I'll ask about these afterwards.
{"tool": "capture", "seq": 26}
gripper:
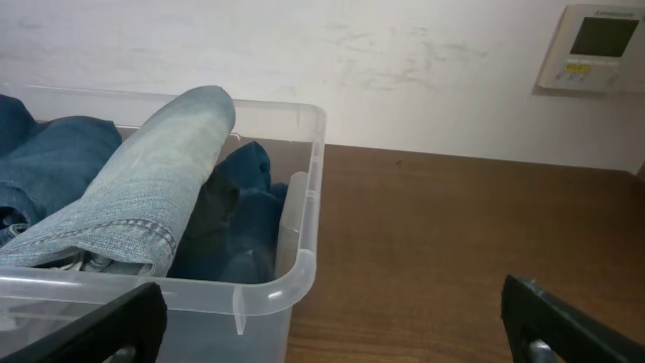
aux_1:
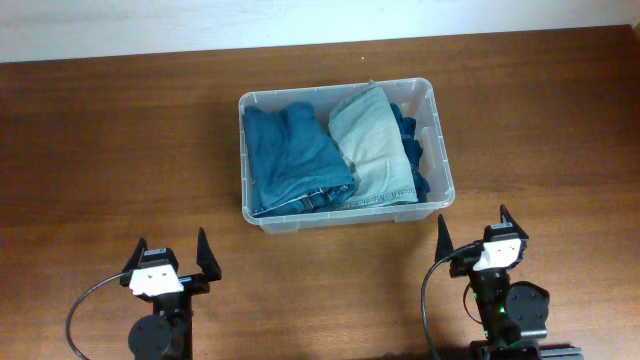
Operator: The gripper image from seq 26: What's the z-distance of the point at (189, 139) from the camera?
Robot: About 228 mm
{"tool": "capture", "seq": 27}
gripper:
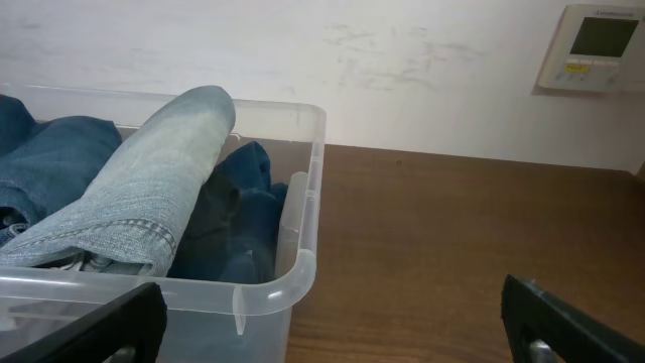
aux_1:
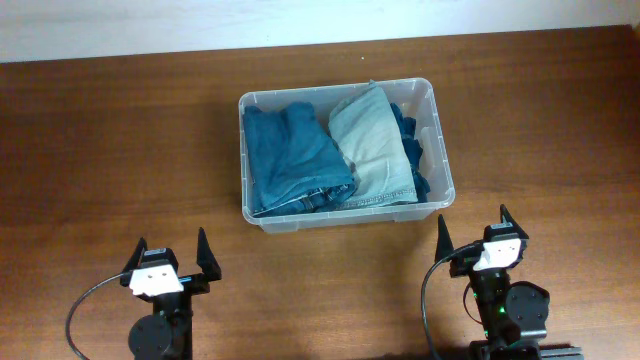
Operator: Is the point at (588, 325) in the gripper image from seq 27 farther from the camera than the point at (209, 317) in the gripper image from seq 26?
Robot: No
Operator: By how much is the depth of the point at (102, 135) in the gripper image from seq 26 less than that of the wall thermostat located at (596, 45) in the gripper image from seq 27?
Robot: 154 mm
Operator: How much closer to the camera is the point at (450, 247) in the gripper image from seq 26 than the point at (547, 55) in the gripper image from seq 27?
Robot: 138 mm
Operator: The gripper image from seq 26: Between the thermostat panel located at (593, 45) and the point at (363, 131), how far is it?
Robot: About 385 mm
